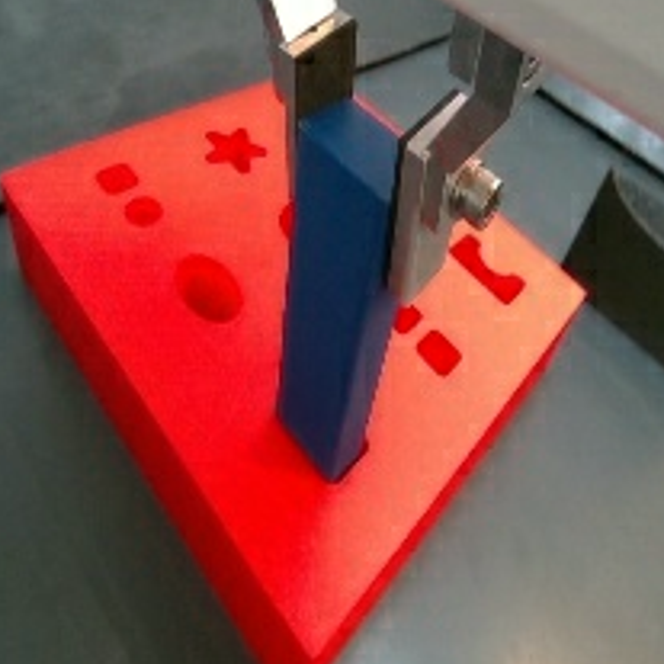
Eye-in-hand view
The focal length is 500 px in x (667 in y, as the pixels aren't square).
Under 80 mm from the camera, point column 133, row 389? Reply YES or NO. NO.
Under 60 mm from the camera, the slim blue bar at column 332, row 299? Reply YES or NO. NO.
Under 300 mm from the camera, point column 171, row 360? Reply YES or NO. YES.
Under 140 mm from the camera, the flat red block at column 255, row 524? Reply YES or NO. NO.
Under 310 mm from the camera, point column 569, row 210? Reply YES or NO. NO.
